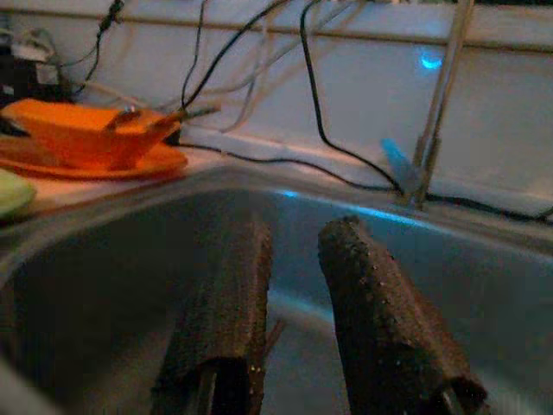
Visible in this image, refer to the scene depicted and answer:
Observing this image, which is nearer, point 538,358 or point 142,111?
point 538,358

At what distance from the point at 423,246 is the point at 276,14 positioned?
0.36 m

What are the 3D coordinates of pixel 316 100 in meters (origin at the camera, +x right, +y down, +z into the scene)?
(0.050, -0.129, 0.430)

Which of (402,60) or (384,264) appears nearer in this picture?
(384,264)

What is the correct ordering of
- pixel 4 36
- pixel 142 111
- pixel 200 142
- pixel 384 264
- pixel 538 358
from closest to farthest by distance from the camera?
pixel 384 264, pixel 538 358, pixel 142 111, pixel 200 142, pixel 4 36

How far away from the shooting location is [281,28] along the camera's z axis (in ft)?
1.57

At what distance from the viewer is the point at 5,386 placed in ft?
0.44

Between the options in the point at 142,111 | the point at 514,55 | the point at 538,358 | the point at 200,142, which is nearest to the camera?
the point at 538,358

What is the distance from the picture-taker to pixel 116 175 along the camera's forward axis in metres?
0.37

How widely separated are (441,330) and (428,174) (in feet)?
1.28

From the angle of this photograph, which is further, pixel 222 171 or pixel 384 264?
pixel 222 171

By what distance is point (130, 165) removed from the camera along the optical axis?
417mm

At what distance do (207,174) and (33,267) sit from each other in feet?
0.83

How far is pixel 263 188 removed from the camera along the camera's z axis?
445 mm

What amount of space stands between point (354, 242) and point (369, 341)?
0.03 m

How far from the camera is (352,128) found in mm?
485

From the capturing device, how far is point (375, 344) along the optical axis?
0.205 feet

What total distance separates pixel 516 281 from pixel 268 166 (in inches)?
13.36

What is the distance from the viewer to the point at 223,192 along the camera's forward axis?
427 mm

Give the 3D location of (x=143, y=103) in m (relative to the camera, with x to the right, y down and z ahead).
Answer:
(-0.236, -0.178, 0.611)

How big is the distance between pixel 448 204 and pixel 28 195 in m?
0.46

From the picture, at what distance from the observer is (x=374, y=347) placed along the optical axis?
63 millimetres

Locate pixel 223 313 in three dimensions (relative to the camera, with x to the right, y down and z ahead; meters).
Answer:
(-0.009, 0.019, 0.062)
